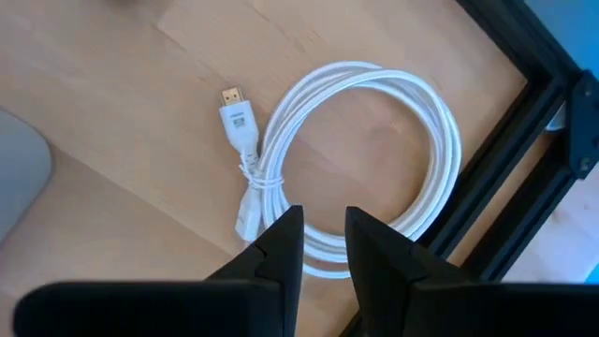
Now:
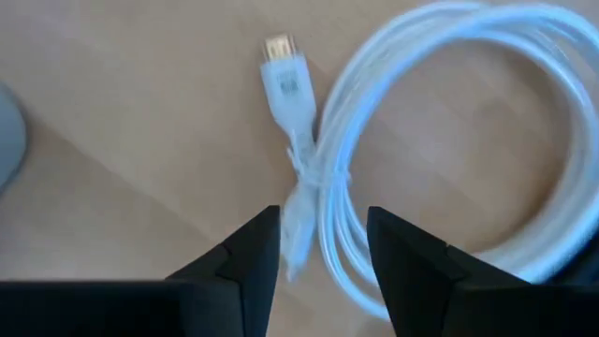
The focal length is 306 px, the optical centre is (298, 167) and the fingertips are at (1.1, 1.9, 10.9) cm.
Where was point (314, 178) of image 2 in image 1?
[258, 183]
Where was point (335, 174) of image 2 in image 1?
[273, 180]
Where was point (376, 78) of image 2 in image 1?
[300, 114]
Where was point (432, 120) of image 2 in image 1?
[339, 139]
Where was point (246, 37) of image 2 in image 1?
[208, 90]
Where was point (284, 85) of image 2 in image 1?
[236, 122]
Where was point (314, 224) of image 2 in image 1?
[260, 212]
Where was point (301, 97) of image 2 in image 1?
[248, 129]
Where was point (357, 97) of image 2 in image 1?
[284, 130]
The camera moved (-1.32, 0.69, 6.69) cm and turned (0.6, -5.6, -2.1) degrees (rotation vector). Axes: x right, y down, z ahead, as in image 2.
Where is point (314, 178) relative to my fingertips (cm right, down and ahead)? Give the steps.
Match in image 1: (258, 183)
Lens distortion: small
Corrected for the turn = (258, 183) rotated by (-0.6, 5.6, 2.1) degrees = (287, 185)
Shift in x = 287 − 314 = -27 px
Pixels from centre = 287 − 298 = -11 px
Depth = (focal length × move right − pixels from centre × move ahead) ÷ shift = (306 × (-1.32) − (-11) × 6.69) ÷ (-27) = (-403.92 − (-73.59)) ÷ (-27) = -330.33 ÷ (-27) = 12.2 cm
Right of the camera = (x − centre x) × depth ÷ focal length = (314 − 298) × 12.2 ÷ 306 = 0.6 cm
Down from the camera = (y − centre y) × depth ÷ focal length = (178 − 167) × 12.2 ÷ 306 = 0.4 cm
From the fingertips = (right, down, depth) − fingertips = (0.6, 0.4, 12.2) − (1.1, 1.9, 10.9) = (-0.5, -1.5, 1.3) cm
Would the fingertips close on that exact spot? no
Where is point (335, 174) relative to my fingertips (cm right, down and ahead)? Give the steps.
Match in image 1: (273, 180)
Lens distortion: small
Corrected for the turn = (273, 180) rotated by (-0.6, 5.6, 2.1) degrees = (302, 183)
Shift in x = 302 − 335 = -33 px
Pixels from centre = 302 − 298 = 4 px
Depth = (focal length × move right − pixels from centre × move ahead) ÷ shift = (306 × (-1.32) − 4 × 6.69) ÷ (-33) = (-403.92 − 26.76) ÷ (-33) = -430.68 ÷ (-33) = 13.1 cm
Right of the camera = (x − centre x) × depth ÷ focal length = (335 − 298) × 13.1 ÷ 306 = 1.6 cm
Down from the camera = (y − centre y) × depth ÷ focal length = (174 − 167) × 13.1 ÷ 306 = 0.3 cm
From the fingertips = (right, down, depth) − fingertips = (1.6, 0.3, 13.1) − (1.1, 1.9, 10.9) = (0.5, -1.6, 2.2) cm
Would the fingertips close on that exact spot? no
